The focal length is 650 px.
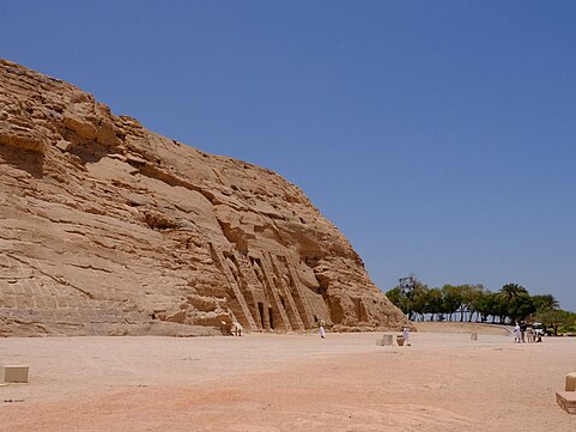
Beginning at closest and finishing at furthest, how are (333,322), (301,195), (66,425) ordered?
(66,425) < (333,322) < (301,195)

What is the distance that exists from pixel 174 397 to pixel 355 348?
44.6ft

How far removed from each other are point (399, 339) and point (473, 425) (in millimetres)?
17026

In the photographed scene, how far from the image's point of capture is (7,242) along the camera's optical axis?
21.5 metres

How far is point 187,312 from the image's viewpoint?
24.7 m

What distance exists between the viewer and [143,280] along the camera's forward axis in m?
25.0

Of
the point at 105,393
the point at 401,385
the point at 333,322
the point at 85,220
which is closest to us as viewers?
the point at 105,393

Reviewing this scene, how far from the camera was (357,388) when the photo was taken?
11.9 metres

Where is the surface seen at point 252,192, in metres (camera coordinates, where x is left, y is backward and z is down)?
(2.47, -44.56, -1.65)

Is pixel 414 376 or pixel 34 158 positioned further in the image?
pixel 34 158

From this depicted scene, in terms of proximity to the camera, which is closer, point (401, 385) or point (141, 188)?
point (401, 385)

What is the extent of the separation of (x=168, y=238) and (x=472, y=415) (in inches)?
870

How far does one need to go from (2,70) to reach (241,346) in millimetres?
18314

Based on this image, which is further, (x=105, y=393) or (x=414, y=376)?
(x=414, y=376)

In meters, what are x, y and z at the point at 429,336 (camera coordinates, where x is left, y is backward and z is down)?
(-8.88, -40.65, 7.60)

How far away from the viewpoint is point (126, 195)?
30.9 meters

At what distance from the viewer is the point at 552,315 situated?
67.2 metres

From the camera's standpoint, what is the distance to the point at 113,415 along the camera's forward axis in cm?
841

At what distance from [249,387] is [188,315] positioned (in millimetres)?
13636

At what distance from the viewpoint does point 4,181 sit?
2435 cm

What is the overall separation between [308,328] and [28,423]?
103 feet

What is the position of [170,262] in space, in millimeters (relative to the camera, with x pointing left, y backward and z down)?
(5025, -27708, 2001)

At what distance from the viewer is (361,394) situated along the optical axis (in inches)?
436
